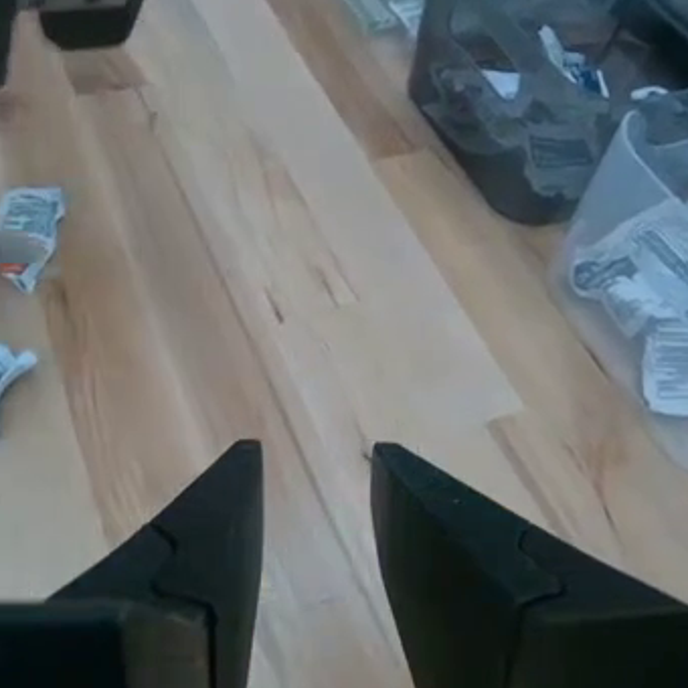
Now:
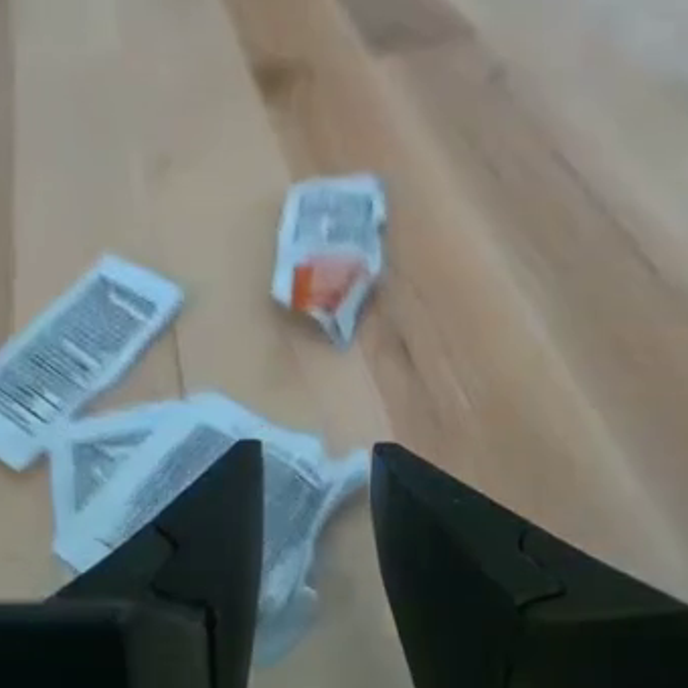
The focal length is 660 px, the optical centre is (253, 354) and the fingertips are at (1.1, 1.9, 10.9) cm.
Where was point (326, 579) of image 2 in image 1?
[2, 418]
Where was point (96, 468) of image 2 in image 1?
out of view
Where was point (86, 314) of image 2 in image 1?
out of view
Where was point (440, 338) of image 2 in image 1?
[84, 292]
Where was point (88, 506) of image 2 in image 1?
out of view
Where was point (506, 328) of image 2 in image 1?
[123, 287]
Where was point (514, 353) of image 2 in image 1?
[125, 301]
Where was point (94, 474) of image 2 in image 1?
out of view
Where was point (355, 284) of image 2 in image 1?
[37, 258]
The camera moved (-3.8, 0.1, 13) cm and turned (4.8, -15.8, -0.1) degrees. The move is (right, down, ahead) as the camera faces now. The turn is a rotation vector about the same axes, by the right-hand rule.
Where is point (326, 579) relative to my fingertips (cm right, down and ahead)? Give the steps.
In image 1: (2, 418)
Lens distortion: small
With the camera's turn undone = (2, 418) rotated by (-4.8, 15.8, 0.1) degrees = (193, 469)
Parallax in x = 193 - 326 = -133 px
Pixels from centre = 193 - 253 = -60 px
Depth = (focal length * move right - pixels from centre * move ahead) / parallax = (660 * (-3.8) - (-60) * 13) / (-133) = (-2508 - (-780)) / (-133) = -1728 / (-133) = 13.0 cm
Right of the camera = (x - centre x) * depth / focal length = (326 - 253) * 13.0 / 660 = 1.4 cm
Down from the camera = (y - centre y) * depth / focal length = (579 - 354) * 13.0 / 660 = 4.4 cm
Offset = (right, down, depth) - fingertips = (1.4, 4.4, 13.0) - (1.1, 1.9, 10.9) = (0.3, 2.5, 2.1) cm
Between the fingers? no
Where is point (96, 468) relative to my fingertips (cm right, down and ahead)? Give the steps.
In image 1: out of view, so can't triangulate
Depth ≈ 14.4 cm
Right of the camera = (x - centre x) * depth / focal length = (96 - 253) * 14.4 / 660 = -3.4 cm
Down from the camera = (y - centre y) * depth / focal length = (468 - 354) * 14.4 / 660 = 2.5 cm
Offset = (right, down, depth) - fingertips = (-3.4, 2.5, 14.4) - (1.1, 1.9, 10.9) = (-4.5, 0.6, 3.5) cm
Between the fingers? no
